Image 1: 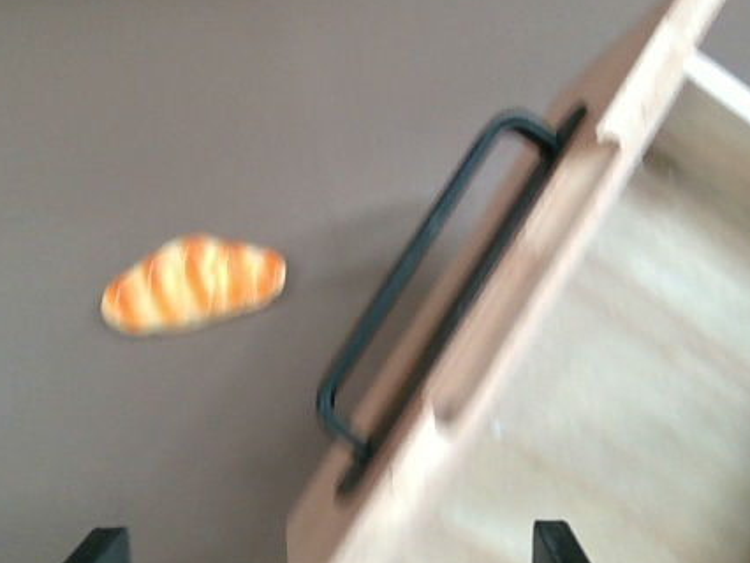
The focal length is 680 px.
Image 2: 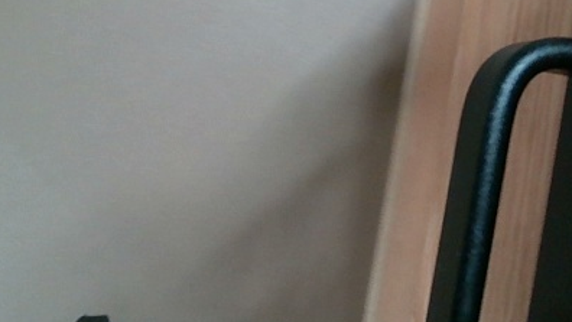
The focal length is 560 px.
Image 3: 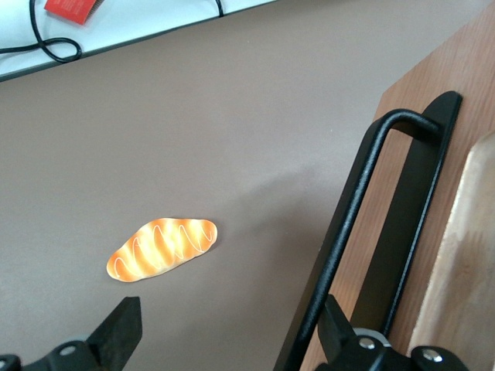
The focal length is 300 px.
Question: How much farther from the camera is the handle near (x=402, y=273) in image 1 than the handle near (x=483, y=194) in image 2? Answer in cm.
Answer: 18.8cm.

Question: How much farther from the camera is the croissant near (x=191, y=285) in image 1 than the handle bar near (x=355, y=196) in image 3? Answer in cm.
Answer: 36.4cm.

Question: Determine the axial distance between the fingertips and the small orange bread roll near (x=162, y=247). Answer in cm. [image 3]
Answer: 18.5cm.

